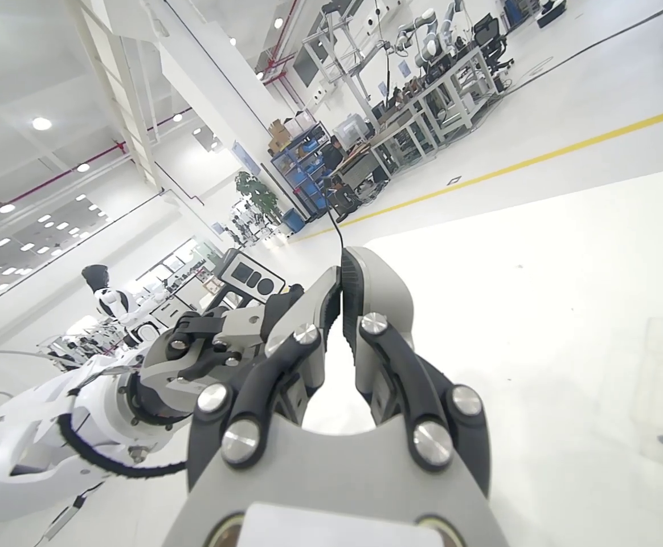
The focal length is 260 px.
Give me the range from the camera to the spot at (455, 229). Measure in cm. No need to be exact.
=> 55 cm or so.
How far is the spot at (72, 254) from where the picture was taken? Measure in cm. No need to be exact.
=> Depth: 592 cm.
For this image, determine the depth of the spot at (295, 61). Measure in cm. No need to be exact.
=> The depth is 589 cm.
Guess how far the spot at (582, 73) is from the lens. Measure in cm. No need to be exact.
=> Looks like 228 cm.
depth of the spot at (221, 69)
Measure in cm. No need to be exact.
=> 424 cm, roughly.
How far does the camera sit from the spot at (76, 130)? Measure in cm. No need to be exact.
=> 542 cm or so.
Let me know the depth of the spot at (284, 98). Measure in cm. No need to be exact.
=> Somewhere near 618 cm.
